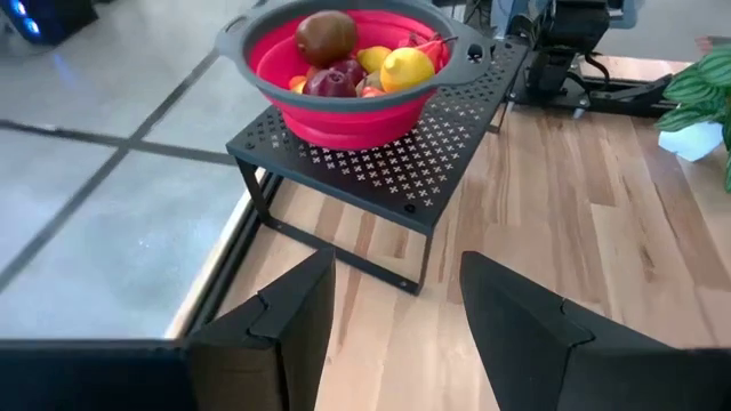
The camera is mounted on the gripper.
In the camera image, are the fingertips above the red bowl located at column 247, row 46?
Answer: no
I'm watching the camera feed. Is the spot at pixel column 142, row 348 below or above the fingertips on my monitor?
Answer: below
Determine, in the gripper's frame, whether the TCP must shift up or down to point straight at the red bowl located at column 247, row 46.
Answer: up
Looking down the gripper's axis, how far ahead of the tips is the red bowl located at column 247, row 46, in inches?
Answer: 10
